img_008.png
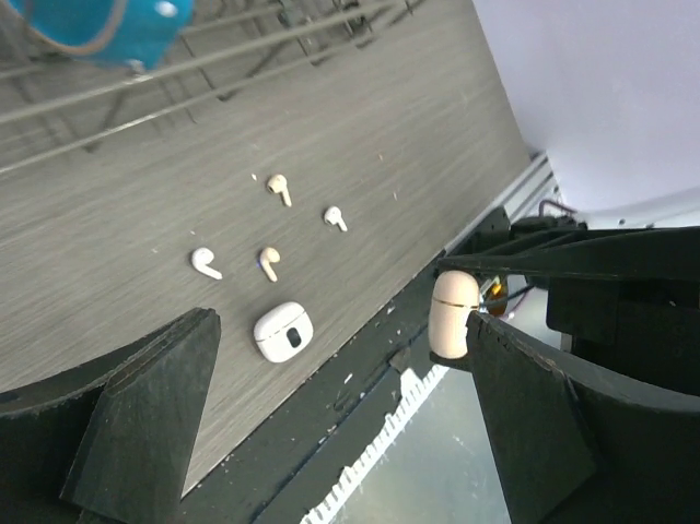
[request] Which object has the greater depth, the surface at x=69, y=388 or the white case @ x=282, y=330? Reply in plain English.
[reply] That's the white case @ x=282, y=330.
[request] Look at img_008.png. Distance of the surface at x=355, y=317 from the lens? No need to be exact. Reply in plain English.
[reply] Somewhere near 46 cm.
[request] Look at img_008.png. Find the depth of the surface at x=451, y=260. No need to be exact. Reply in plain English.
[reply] Depth: 23 cm.
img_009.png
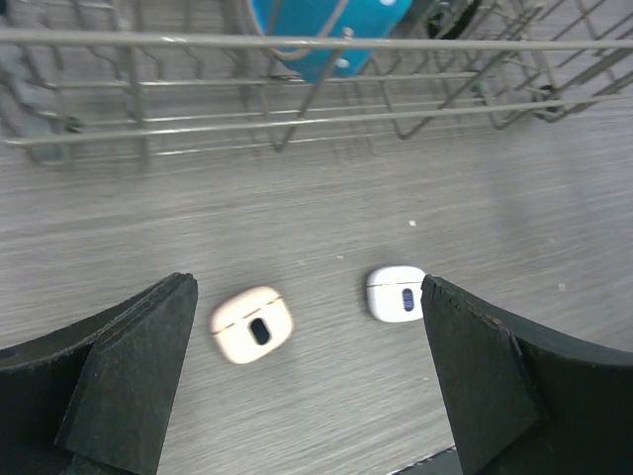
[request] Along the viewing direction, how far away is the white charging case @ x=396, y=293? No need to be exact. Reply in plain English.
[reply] That's 30 cm.
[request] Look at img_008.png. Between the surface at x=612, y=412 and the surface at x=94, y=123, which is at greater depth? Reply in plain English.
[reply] The surface at x=94, y=123 is further away.
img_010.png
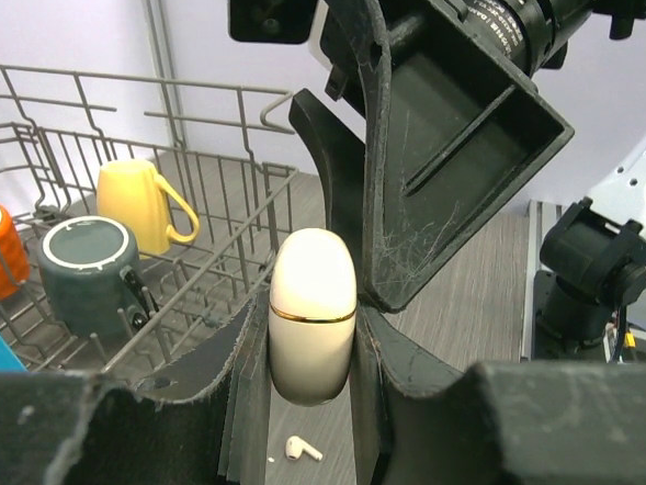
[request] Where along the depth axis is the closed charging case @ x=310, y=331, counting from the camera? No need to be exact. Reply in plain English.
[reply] That's 10 cm.
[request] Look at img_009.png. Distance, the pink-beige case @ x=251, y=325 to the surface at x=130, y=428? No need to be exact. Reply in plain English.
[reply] I'd say 16 cm.
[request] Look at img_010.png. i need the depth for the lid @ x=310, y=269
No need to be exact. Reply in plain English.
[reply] About 10 cm from the camera.
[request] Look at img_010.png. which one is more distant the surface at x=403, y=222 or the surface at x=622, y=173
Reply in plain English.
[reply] That would be the surface at x=622, y=173.
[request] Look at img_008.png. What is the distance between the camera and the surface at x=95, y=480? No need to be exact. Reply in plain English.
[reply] Depth: 8 cm.
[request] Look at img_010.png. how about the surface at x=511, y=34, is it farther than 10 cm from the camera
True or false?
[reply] True
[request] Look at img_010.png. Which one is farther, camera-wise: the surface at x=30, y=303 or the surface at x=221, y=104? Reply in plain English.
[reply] Probably the surface at x=221, y=104.
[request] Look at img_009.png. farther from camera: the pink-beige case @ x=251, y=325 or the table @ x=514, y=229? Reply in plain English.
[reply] Farther: the table
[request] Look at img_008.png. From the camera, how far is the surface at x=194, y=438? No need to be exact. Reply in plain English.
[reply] The depth is 13 cm.
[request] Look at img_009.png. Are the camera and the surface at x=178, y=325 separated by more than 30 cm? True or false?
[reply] False
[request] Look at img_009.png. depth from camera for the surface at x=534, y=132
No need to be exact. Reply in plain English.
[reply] I'd estimate 44 cm.
